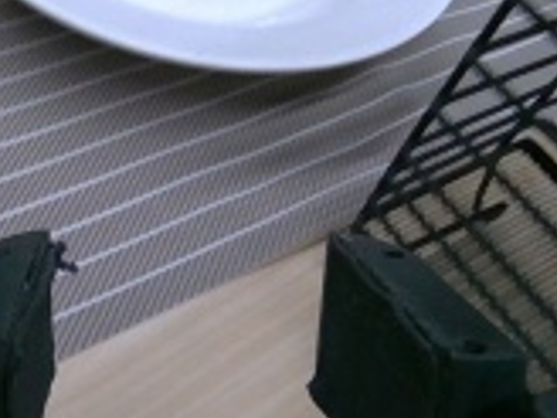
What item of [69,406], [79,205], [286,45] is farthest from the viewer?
[286,45]

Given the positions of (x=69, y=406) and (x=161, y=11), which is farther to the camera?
(x=161, y=11)

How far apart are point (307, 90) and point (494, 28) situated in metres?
0.111

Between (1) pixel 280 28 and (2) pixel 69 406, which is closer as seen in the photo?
(2) pixel 69 406

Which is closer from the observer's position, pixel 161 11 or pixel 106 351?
pixel 106 351

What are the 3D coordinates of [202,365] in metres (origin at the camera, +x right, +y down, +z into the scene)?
(-0.022, 0.045, 0.209)

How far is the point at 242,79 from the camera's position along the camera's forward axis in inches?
11.10

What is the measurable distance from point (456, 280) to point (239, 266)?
74 mm

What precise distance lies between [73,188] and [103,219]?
15 millimetres

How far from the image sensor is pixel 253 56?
0.239 metres

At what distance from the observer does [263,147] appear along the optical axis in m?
0.264

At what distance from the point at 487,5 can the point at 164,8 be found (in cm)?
15.2

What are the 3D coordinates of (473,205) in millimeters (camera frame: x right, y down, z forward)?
(66, -1, 276)

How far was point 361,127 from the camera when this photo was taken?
285 mm

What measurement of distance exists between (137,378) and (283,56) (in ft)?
0.369

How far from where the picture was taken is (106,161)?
0.240 meters

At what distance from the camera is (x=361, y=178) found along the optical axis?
27.1 centimetres

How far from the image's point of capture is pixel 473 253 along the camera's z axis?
0.874 feet

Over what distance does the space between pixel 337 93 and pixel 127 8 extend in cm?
8.9

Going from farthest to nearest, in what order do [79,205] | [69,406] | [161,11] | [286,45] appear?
[161,11] > [286,45] > [79,205] > [69,406]

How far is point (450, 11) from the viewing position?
342mm

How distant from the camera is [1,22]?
10.28 inches

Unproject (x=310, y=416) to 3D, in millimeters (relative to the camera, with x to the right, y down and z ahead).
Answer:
(9, 59, 212)
